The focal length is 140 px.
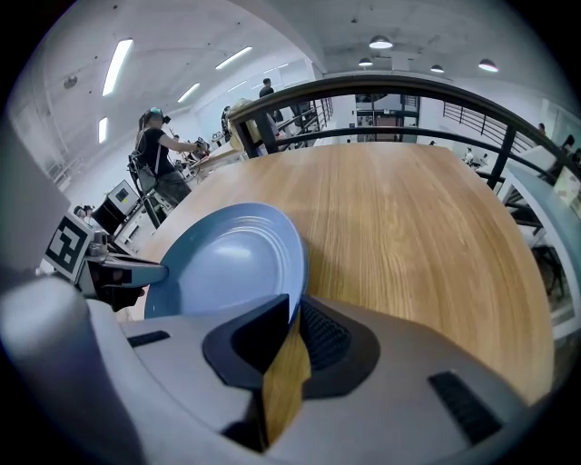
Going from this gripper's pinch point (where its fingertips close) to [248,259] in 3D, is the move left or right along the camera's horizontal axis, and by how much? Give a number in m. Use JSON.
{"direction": "left", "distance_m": 0.054}

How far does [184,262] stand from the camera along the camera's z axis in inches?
7.31

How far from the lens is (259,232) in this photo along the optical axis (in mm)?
177

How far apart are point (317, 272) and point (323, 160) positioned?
0.36 m

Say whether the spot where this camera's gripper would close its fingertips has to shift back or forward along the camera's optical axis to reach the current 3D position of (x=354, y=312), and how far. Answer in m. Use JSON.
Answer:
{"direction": "back", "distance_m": 0.035}

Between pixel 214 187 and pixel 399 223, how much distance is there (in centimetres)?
63.4

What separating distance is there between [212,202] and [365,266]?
484 mm

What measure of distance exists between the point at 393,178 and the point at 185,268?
45.6cm

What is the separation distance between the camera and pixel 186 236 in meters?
0.19

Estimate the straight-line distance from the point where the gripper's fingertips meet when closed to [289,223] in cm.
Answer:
7.2

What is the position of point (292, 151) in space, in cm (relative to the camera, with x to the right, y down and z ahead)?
(-1.1, -33.4, 54.1)

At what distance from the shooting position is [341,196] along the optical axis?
0.27 meters

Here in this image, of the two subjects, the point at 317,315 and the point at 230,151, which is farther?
the point at 230,151

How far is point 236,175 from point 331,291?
1.834ft

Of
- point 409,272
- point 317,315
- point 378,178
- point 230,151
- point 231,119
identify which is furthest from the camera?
point 230,151

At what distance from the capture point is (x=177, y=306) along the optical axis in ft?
0.48

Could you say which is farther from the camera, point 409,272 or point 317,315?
point 409,272

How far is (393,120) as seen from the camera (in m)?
4.29

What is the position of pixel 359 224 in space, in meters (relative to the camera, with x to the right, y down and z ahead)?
(0.107, -0.007, 0.216)

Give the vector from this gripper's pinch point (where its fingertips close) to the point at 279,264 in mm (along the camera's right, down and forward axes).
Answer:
(-11, -13, 42)

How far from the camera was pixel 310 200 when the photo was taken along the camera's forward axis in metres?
0.29

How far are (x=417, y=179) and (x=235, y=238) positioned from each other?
1.314ft

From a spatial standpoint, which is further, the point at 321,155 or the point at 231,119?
the point at 231,119

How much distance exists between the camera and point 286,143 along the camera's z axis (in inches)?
26.20

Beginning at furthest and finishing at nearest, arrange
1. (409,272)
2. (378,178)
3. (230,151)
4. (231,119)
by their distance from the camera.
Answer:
(230,151), (231,119), (378,178), (409,272)

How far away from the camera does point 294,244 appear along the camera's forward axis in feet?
0.46

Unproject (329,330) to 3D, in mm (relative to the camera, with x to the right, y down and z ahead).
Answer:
(20, 60, 68)
